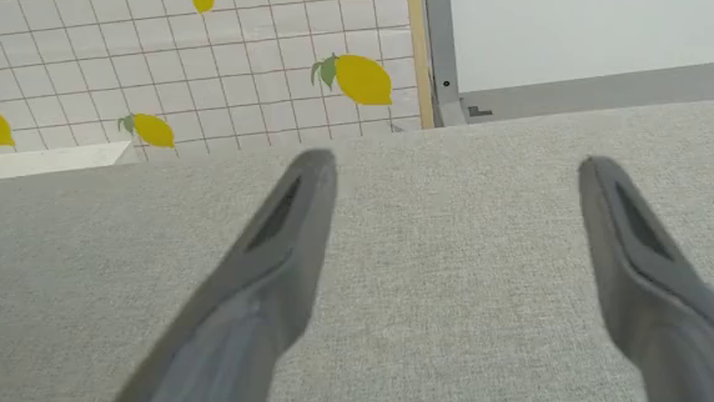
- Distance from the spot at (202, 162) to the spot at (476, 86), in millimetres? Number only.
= 760
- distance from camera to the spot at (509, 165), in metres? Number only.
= 0.375
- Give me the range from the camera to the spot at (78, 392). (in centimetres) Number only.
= 27.0
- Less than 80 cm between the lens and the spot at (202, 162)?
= yes
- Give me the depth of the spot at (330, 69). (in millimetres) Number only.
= 913
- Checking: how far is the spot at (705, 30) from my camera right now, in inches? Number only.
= 40.0
